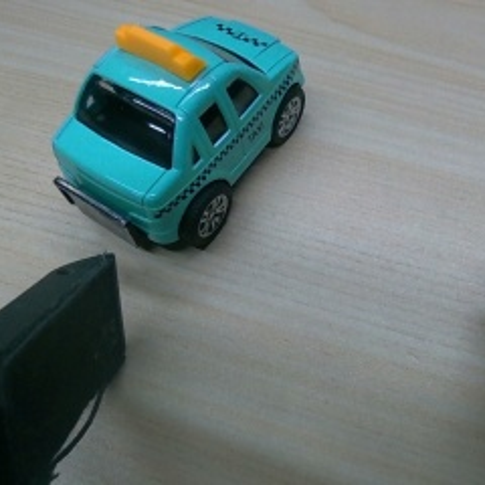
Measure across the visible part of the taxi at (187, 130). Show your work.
Real size ≈ 4.1 cm
Edges: (94, 68), (247, 170)
Apparent size = √((247 - 94)² + (170 - 68)²) = 184 px
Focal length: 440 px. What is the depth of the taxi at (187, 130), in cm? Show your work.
Depth = focal length × real size / apparent size = 440 × 4.1 / 184 = 9.8 cm
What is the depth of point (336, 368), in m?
0.097
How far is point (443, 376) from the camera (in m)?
0.096
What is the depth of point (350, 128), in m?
0.129
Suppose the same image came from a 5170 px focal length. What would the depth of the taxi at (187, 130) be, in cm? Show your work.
Depth = focal length × real size / apparent size = 5170 × 4.1 / 184 = 115.2 cm
